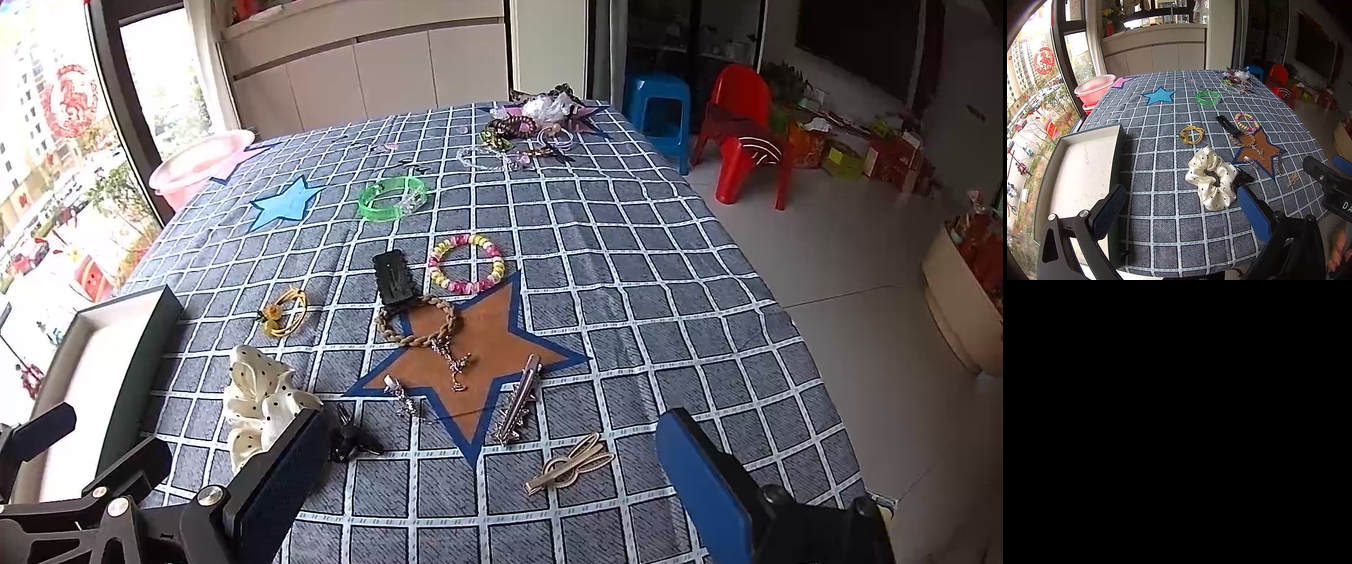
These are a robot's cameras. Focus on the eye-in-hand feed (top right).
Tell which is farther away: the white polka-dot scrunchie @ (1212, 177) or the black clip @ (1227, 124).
the black clip
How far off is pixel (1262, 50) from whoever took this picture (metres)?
1.251 m
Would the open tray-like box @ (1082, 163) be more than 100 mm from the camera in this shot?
yes
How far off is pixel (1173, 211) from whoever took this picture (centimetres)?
18.8 cm
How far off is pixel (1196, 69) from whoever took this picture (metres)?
1.334 m
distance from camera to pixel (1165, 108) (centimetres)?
36.4 cm
